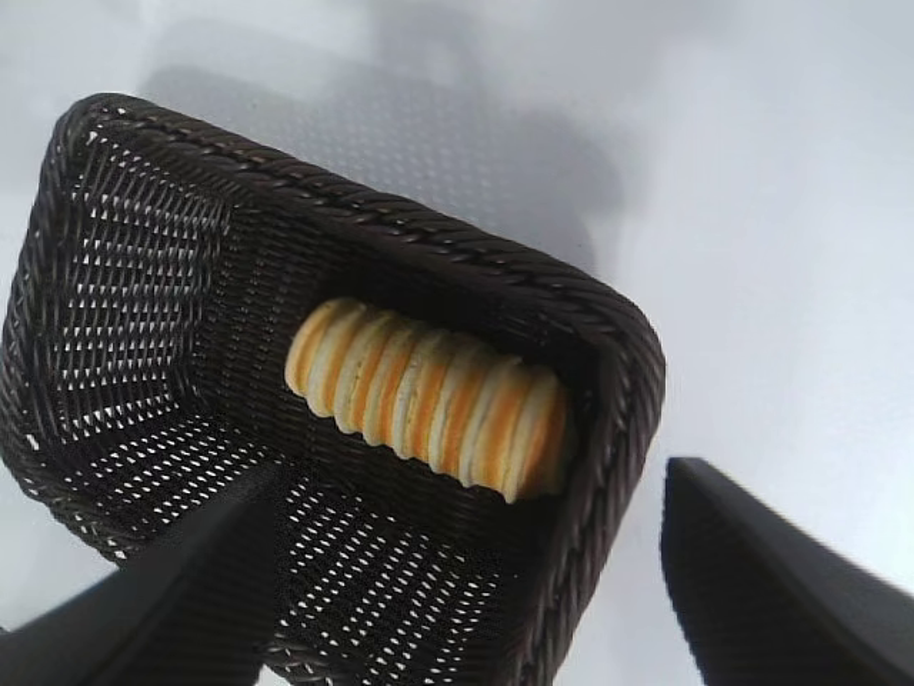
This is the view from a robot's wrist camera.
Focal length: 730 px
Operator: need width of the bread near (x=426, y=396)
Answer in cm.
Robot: Close to 5.9 cm.
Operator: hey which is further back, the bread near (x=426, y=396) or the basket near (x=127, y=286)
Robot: The basket is further.
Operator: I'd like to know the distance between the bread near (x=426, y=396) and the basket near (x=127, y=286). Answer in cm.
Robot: Somewhere around 16.2 cm.
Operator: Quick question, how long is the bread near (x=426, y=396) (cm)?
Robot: Best guess, 13.1 cm.
